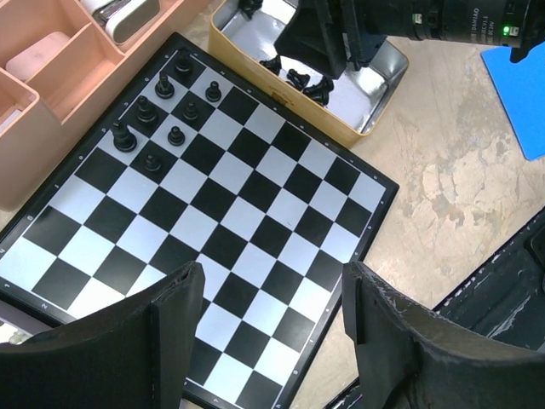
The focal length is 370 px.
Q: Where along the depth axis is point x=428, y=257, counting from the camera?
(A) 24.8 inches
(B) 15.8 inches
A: (B) 15.8 inches
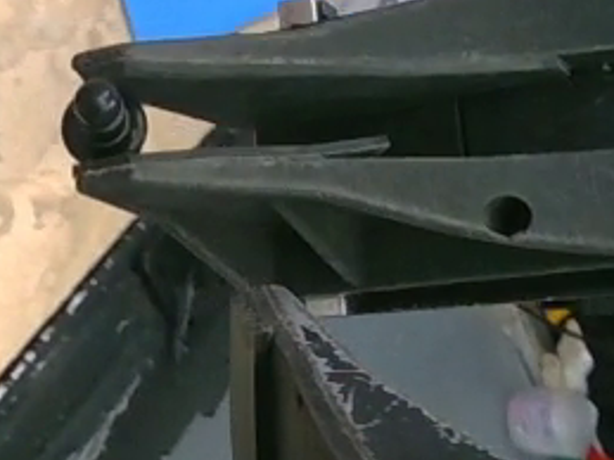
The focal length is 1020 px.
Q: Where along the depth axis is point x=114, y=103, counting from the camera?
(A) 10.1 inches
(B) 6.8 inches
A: (B) 6.8 inches
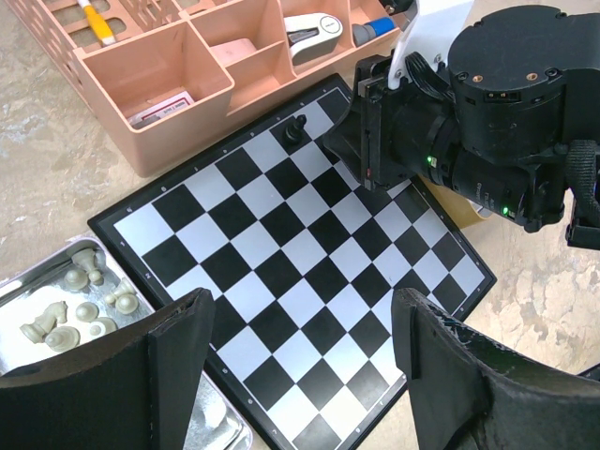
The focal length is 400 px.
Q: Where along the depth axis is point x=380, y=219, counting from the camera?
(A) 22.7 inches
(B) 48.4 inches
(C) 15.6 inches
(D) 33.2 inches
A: (C) 15.6 inches
